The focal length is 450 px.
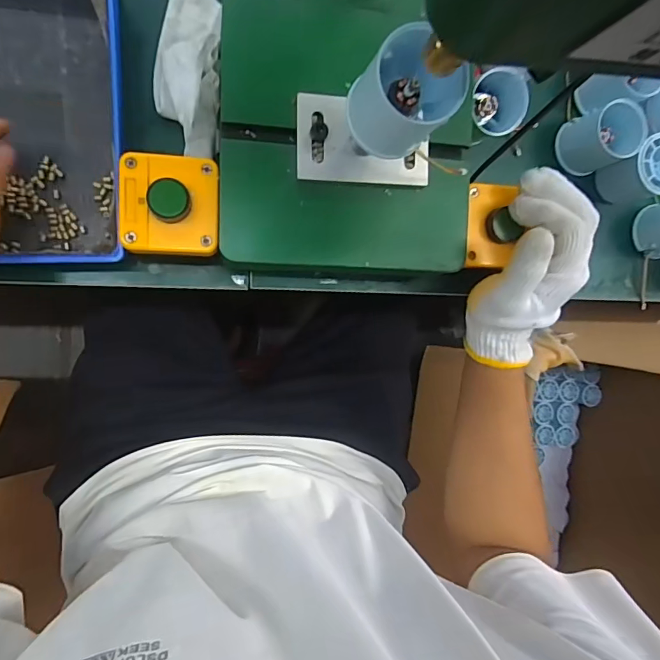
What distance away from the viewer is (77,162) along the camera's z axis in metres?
0.344

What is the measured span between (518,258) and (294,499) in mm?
298

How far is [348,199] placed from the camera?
0.339m

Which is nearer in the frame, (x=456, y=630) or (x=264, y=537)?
(x=456, y=630)

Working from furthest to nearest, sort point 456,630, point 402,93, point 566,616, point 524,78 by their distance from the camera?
point 524,78 → point 566,616 → point 456,630 → point 402,93

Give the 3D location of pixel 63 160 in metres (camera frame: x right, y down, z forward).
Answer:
(-0.207, -0.132, 0.342)

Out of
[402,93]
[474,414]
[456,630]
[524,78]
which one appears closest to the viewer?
[402,93]

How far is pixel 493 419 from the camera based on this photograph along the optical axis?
0.441m

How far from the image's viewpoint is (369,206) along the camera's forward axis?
0.344 meters

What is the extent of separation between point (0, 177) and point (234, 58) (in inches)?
6.95

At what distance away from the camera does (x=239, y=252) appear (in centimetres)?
32.7

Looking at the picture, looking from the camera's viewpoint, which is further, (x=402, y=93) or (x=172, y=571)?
(x=172, y=571)

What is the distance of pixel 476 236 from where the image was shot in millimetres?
378

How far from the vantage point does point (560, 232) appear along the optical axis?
0.330 metres

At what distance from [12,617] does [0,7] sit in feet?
1.484

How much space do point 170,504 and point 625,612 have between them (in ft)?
1.306

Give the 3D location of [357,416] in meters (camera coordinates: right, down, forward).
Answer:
(0.034, 0.108, 0.575)

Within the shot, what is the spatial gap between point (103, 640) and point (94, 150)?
1.110 feet

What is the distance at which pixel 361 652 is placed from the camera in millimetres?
263

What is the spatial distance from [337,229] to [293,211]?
0.036m

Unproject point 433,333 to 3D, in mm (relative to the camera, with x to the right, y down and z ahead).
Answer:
(202, 7, 898)

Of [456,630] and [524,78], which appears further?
[524,78]

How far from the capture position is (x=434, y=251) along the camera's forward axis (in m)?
0.358
